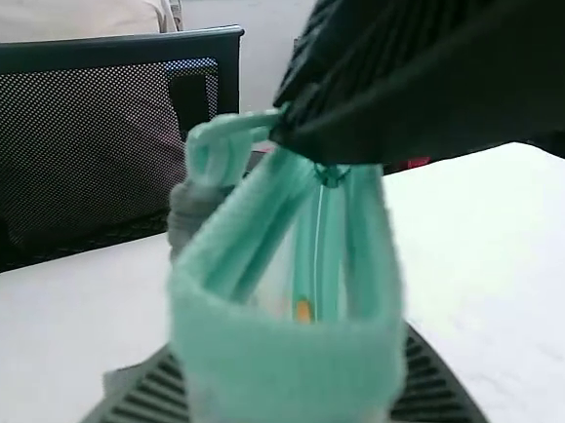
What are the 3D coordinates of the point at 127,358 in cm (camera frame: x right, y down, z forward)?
(-11.8, 11.2, 33.5)

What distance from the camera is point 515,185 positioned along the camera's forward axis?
1.580 ft

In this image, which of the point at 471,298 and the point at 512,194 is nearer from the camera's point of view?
the point at 471,298

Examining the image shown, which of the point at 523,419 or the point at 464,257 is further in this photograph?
the point at 464,257

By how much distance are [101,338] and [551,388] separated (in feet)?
1.056

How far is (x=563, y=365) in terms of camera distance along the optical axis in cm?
27.4

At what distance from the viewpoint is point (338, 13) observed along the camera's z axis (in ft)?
0.291

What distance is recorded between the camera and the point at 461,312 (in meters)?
0.327

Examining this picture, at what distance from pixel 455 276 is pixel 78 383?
0.992ft

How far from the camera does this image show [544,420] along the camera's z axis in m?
0.244

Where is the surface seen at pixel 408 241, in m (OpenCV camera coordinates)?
(0.119, 0.028, 0.416)

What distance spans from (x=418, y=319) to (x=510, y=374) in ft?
0.232

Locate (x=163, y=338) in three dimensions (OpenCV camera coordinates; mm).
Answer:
(-94, 101, 348)

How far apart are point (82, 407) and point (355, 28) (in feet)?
1.023

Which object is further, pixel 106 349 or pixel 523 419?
pixel 106 349

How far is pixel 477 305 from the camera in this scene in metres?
0.330

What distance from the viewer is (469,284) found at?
13.87 inches

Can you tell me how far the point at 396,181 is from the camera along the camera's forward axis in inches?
20.72

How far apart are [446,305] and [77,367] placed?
284 millimetres

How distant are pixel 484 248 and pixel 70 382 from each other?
13.93 inches

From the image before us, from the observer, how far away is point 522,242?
392 millimetres
